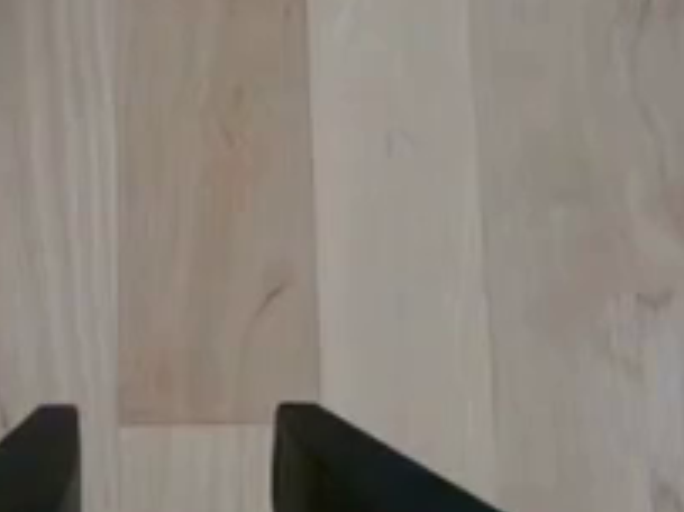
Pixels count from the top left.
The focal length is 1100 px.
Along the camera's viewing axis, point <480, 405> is 263 millimetres out.
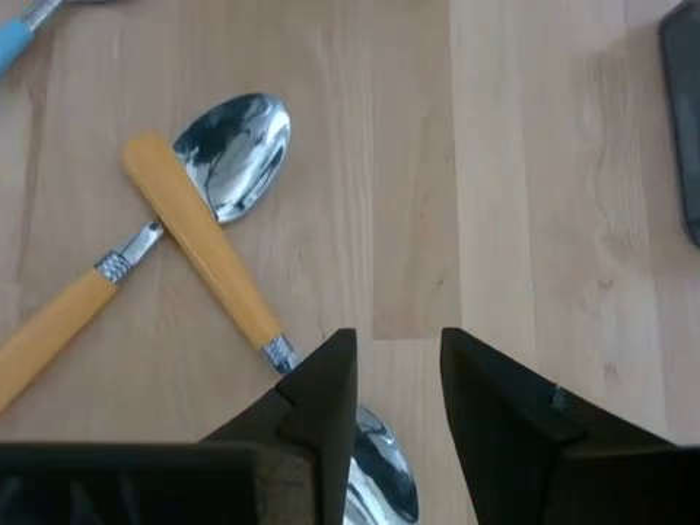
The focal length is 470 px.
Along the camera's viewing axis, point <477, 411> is 82 millimetres out.
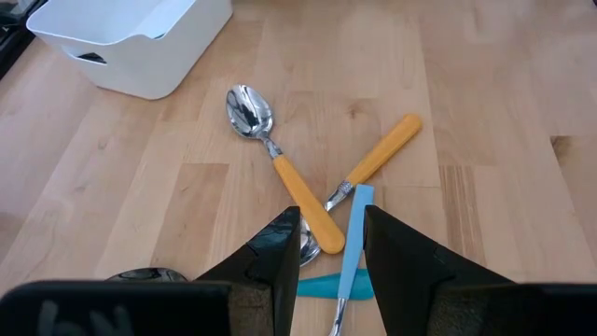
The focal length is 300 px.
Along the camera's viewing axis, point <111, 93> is 356 millimetres out.
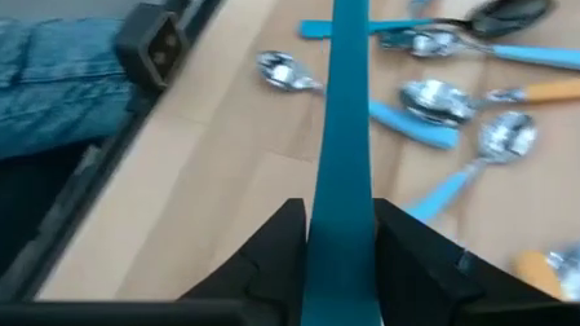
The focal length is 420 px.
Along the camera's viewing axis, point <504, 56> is 321 millimetres out.
